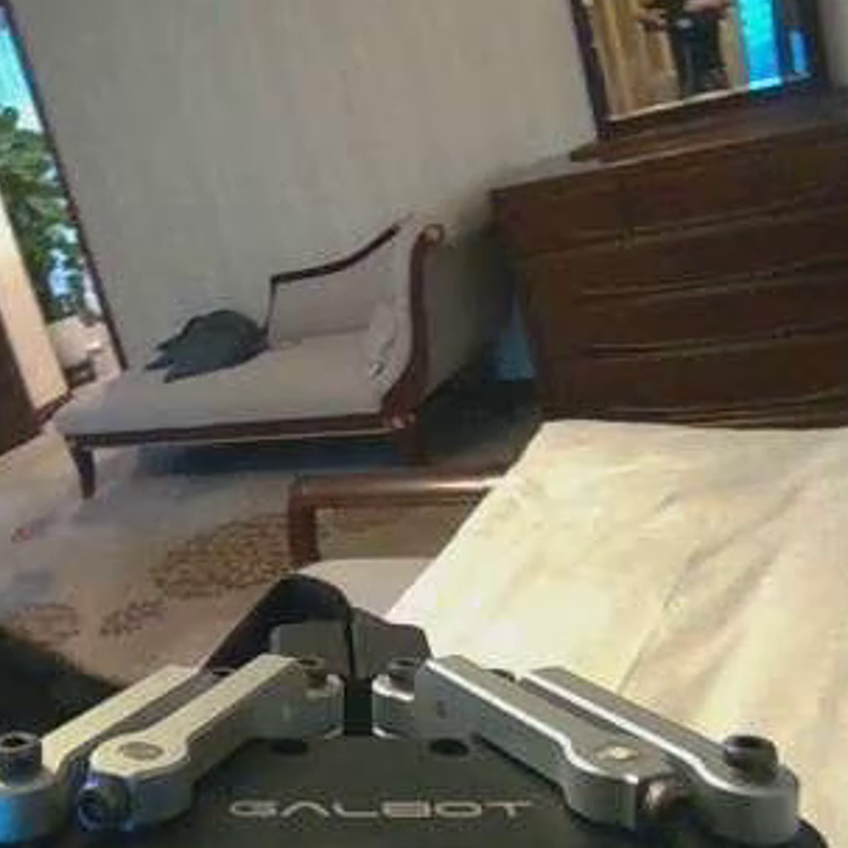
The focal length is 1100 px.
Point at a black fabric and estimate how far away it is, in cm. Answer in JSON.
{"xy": [225, 340], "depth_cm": 433.7}
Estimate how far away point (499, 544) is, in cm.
162.3
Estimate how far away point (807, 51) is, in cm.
315.3
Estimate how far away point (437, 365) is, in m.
3.457
